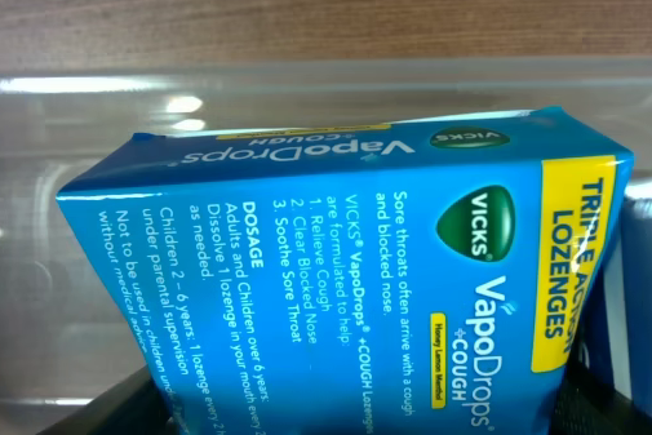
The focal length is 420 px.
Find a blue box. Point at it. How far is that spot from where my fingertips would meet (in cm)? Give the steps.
Where the fingertips would meet: pixel (371, 354), depth ≈ 9.5 cm
Blue box: pixel (345, 267), depth ≈ 5.5 cm
Ahead = object depth - fingertip depth = 5.5 - 9.5 = -4.0 cm
Right of the fingertips ≈ -0.3 cm
Down from the fingertips ≈ -2.6 cm
Straight-line distance = √(ahead² + right² + down²) = √((-4.0)² + (-0.3)² + (-2.6)²) = 4.8 cm
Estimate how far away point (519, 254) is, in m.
0.054
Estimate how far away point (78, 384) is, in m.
0.191
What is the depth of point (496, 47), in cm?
17.5
